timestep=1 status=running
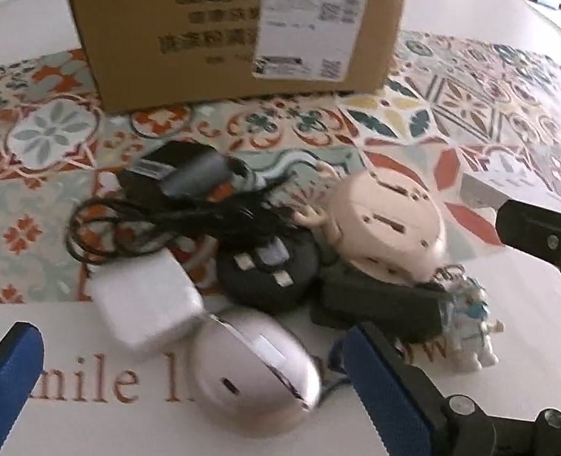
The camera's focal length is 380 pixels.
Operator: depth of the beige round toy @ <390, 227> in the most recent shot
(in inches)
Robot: 7.4 inches
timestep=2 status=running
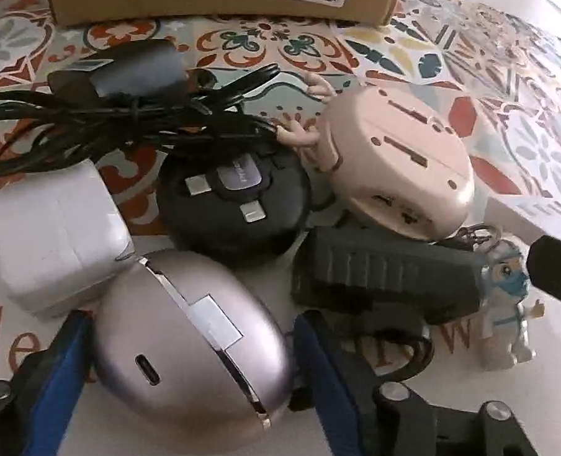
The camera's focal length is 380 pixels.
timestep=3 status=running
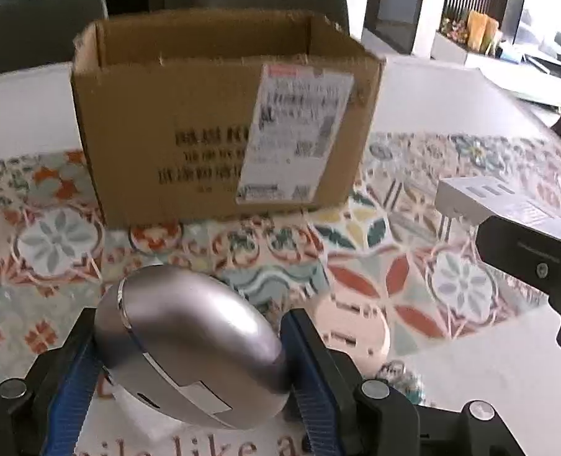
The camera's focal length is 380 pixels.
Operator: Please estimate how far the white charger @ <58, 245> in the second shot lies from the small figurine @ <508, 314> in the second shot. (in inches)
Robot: 6.3 inches
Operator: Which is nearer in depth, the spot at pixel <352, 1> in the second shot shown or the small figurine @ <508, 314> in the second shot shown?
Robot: the small figurine @ <508, 314> in the second shot shown
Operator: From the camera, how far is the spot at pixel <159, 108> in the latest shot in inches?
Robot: 9.6 inches
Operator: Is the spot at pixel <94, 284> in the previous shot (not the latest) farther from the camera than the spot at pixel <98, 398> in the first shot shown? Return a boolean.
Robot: false
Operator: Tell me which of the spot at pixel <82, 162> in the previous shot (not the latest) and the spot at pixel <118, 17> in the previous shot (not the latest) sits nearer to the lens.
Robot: the spot at pixel <82, 162> in the previous shot (not the latest)
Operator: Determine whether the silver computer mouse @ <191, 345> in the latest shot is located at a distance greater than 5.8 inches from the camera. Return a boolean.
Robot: false
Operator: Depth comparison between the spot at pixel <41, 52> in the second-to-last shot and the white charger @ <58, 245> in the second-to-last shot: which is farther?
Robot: the spot at pixel <41, 52> in the second-to-last shot
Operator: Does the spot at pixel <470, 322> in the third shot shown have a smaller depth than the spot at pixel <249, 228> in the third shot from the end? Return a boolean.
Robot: false
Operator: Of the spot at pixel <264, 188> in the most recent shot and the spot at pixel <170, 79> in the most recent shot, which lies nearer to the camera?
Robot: the spot at pixel <170, 79> in the most recent shot
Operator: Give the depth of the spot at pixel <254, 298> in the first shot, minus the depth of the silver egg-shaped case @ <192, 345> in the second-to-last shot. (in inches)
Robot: 3.4 inches
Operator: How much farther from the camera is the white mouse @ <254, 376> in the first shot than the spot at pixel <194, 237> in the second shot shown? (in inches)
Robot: 1.2 inches
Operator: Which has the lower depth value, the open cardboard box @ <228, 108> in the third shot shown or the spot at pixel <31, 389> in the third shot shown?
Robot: the spot at pixel <31, 389> in the third shot shown
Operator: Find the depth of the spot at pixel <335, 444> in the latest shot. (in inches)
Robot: 2.8 inches
